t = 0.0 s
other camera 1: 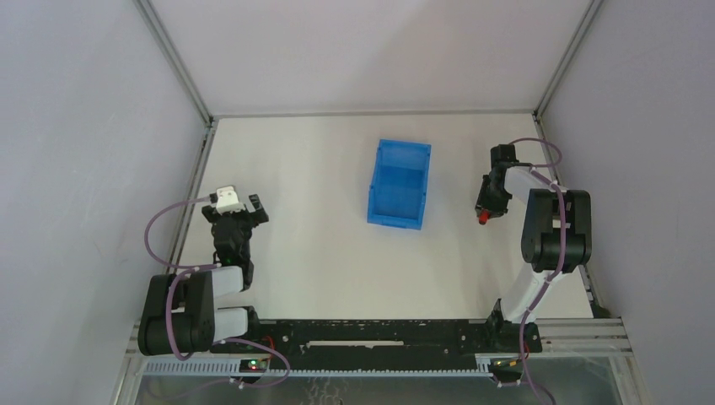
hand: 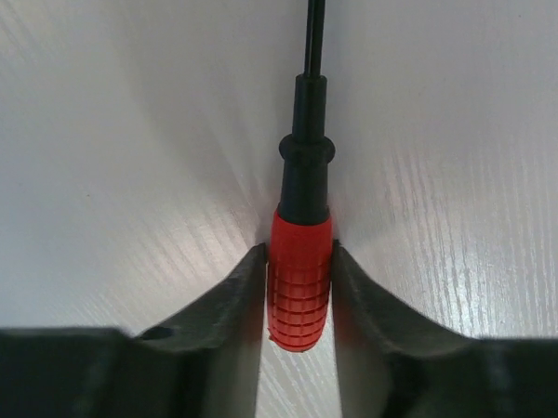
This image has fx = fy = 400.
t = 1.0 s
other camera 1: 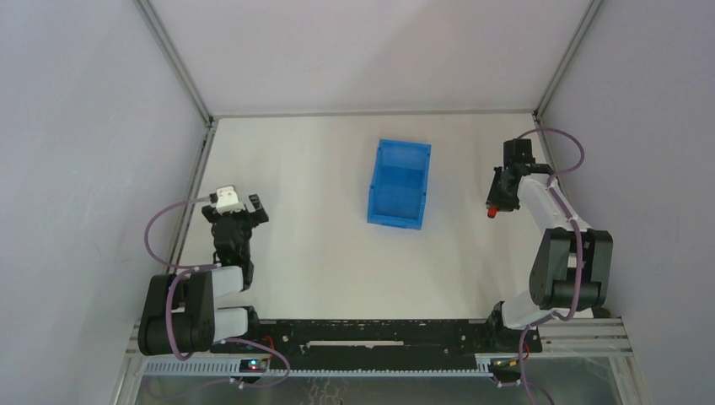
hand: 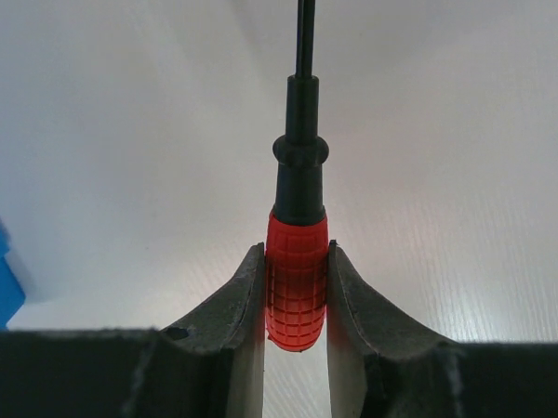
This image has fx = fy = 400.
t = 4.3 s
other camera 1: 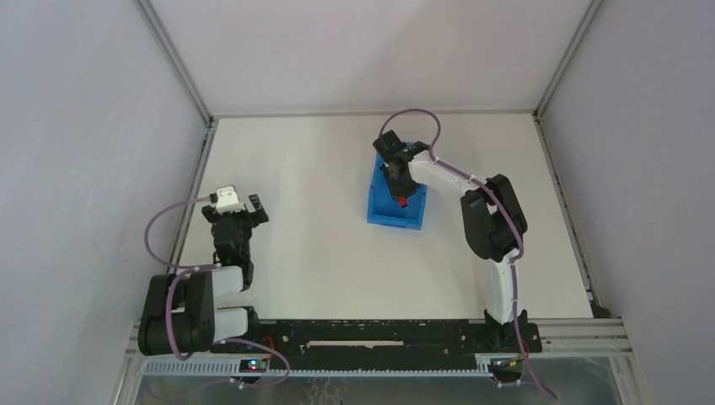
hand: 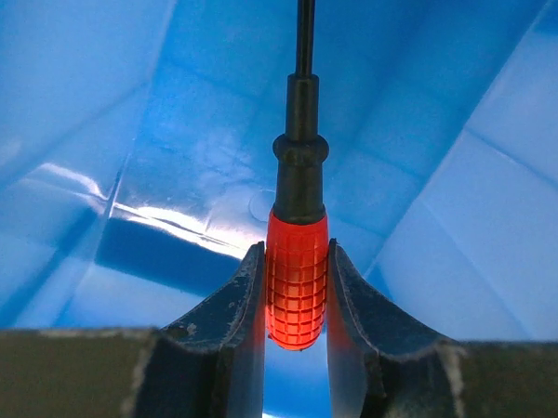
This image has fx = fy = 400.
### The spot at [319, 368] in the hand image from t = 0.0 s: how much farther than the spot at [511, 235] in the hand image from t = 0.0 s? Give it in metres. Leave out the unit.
0.048

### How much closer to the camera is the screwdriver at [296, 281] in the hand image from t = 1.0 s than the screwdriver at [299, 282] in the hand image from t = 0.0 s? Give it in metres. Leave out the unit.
0.025

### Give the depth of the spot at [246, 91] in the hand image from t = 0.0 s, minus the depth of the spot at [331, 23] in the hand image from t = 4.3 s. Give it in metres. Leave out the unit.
-0.035

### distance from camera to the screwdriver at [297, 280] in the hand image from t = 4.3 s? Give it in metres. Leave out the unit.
0.128

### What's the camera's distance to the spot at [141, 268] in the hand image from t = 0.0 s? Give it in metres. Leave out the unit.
0.158

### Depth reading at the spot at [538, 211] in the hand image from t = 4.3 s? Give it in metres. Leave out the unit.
0.122

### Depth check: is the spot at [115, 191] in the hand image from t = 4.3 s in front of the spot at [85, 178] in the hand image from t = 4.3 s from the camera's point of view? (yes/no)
No

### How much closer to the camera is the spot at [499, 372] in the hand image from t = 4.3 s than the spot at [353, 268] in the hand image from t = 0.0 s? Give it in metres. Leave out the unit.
0.084

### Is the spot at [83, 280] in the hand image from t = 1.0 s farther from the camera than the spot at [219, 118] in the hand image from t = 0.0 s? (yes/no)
Yes

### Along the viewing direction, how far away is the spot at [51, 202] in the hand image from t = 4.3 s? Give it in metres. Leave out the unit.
0.105

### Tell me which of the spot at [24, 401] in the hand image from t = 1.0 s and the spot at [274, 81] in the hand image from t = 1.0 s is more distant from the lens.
spot at [274, 81] in the hand image from t = 1.0 s

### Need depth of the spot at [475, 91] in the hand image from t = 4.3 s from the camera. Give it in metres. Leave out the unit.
0.166

